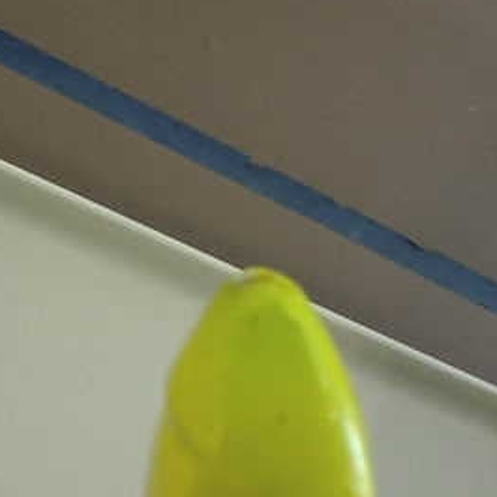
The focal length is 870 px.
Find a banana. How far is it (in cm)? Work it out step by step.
Location: (257, 496)
Edges: (158, 429), (364, 429)
Size in the image = 364 - 158 = 206 px
True size: about 3.0 cm
Depth = focal length * true size / size in the image = 870 * 3.0 / 206 = 12.7 cm
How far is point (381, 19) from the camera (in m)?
0.303
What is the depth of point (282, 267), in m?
0.284
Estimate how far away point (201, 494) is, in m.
0.119
